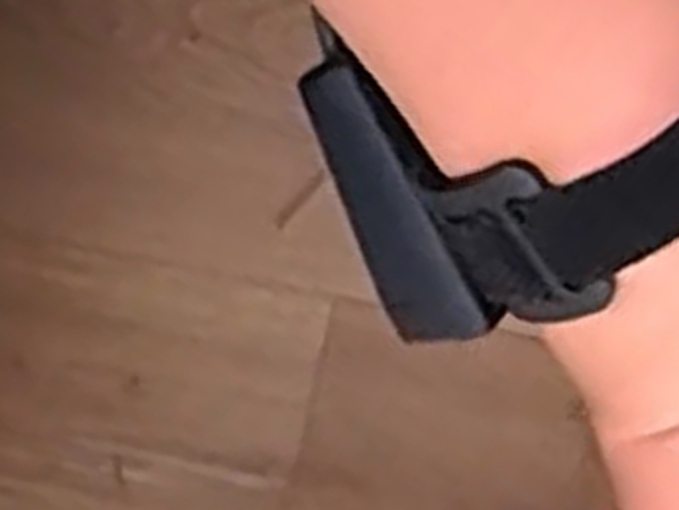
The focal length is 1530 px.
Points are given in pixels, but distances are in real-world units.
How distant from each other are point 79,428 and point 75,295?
0.062 m

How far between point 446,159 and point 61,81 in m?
0.442

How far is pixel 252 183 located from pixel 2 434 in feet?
0.527

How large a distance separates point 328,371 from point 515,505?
0.097m

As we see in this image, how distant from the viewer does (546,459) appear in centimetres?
65.0

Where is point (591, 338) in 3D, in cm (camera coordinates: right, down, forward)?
(5.0, 1.7, 30.6)

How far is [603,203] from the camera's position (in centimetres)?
28.7

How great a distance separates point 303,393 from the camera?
2.149ft

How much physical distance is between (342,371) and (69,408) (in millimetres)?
119

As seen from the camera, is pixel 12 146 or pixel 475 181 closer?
pixel 475 181

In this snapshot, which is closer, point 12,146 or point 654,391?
point 654,391

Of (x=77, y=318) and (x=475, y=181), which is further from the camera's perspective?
(x=77, y=318)

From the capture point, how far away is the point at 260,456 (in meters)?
0.645

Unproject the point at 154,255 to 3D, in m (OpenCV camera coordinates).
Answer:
(-0.083, 0.000, 0.683)

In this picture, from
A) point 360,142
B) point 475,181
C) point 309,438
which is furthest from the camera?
point 309,438

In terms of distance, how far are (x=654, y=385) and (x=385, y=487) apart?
0.344m

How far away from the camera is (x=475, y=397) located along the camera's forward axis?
0.662m

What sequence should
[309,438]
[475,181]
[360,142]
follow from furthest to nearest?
[309,438] → [360,142] → [475,181]

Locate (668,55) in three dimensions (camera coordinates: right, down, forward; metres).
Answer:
(0.056, -0.034, 0.270)

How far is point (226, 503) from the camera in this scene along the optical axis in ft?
2.090

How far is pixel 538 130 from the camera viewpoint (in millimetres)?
279

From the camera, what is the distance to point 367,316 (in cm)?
67.2

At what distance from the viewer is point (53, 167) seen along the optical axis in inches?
27.26
